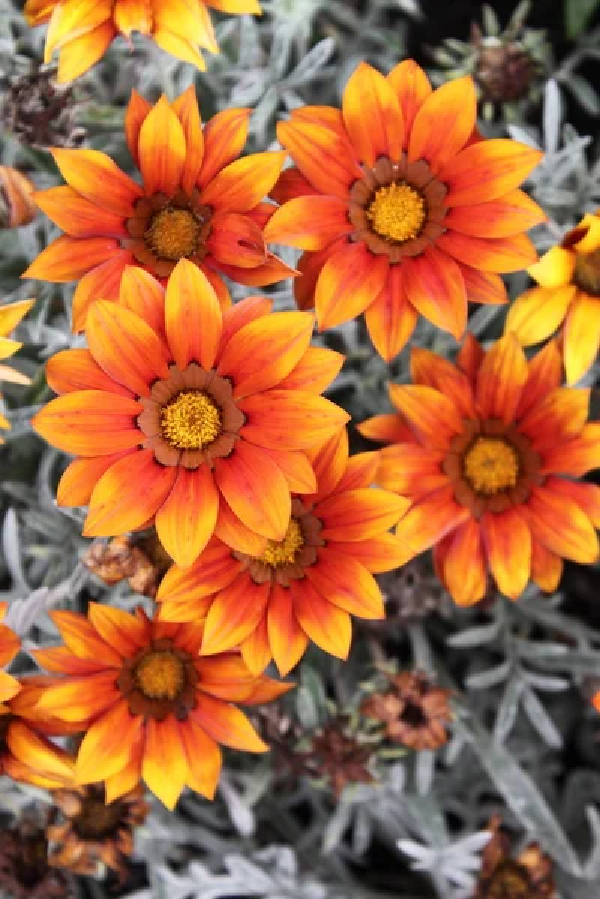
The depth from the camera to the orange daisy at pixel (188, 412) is 0.455 m.
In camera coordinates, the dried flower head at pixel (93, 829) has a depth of 0.519 m.
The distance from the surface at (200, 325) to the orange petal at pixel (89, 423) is 0.039 m.
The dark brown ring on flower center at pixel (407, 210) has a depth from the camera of 0.482 m.
